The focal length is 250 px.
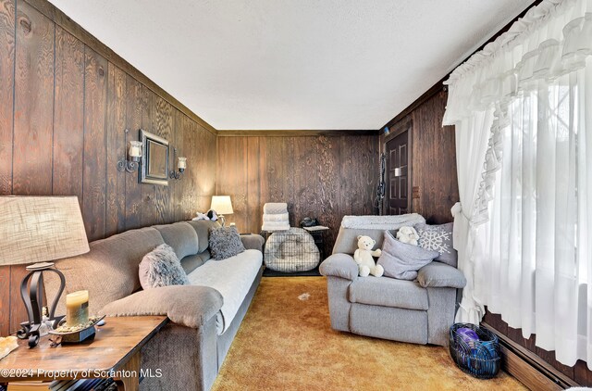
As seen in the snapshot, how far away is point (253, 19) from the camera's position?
1.64 meters

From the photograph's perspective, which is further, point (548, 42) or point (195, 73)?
point (195, 73)

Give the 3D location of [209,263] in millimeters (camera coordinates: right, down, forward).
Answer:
(-929, 731, 2713)

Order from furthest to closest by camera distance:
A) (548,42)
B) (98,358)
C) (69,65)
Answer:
(69,65)
(548,42)
(98,358)

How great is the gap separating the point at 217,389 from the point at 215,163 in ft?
11.5

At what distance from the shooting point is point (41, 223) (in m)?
1.06

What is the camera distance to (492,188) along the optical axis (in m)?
1.79

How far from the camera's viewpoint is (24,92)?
1380 mm

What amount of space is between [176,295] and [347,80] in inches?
91.7

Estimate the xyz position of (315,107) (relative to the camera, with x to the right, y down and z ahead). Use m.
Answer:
(0.26, -1.14, 3.27)

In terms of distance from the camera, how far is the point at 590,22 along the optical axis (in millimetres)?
1132

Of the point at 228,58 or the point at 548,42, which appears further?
the point at 228,58

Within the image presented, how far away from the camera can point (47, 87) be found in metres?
1.51

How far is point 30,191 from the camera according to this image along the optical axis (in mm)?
1395

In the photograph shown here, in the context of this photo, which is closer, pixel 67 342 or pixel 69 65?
pixel 67 342

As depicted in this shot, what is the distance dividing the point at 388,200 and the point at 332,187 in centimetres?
96

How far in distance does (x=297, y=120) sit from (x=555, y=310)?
3364 mm

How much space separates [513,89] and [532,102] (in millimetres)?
132

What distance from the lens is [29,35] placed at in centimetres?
141

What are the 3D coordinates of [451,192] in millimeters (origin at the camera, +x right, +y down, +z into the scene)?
(1464, -30, 2371)

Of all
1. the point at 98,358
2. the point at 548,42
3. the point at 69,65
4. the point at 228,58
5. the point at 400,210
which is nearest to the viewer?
the point at 98,358

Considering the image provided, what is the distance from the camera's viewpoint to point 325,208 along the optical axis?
14.8ft

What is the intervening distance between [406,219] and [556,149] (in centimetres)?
143
